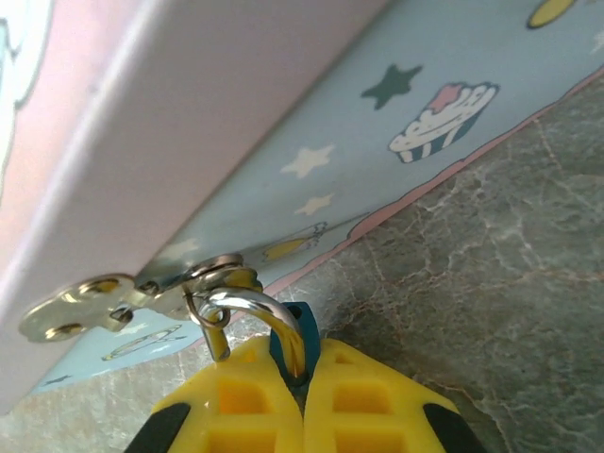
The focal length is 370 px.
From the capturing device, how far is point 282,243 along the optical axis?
78 millimetres

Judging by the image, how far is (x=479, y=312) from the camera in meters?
0.078

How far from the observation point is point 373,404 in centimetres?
7.3

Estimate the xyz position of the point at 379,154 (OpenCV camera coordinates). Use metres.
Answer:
(0.012, -0.011, 0.060)

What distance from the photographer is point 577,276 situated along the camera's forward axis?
0.221 ft

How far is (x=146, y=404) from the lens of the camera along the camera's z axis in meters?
0.172

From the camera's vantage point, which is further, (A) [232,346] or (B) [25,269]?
(A) [232,346]

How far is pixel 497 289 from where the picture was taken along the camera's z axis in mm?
76

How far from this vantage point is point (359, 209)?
78 mm

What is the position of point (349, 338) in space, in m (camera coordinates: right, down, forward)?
(0.012, 0.031, 0.099)

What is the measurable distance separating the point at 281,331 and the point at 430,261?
38 millimetres

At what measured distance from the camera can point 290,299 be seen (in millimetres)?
113

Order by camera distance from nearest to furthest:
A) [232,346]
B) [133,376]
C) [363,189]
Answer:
[363,189] < [232,346] < [133,376]

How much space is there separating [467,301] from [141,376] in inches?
6.27

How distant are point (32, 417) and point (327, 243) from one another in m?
0.338

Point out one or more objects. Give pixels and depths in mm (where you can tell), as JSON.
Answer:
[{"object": "silver hasp", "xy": [80, 310], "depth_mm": 60}, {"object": "pastel blue tin", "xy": [396, 123]}, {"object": "tiny teal padlock", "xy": [300, 326]}]

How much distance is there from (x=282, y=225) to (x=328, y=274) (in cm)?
3.9

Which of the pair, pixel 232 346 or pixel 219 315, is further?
pixel 232 346
